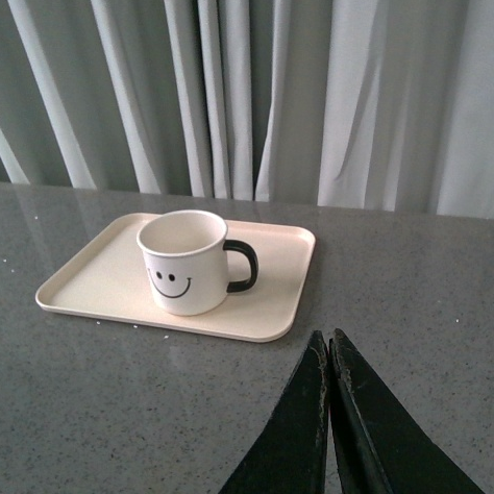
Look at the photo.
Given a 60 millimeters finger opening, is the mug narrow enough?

no

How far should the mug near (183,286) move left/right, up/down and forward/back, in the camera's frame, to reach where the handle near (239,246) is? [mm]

right: 55; up: 41; forward: 14

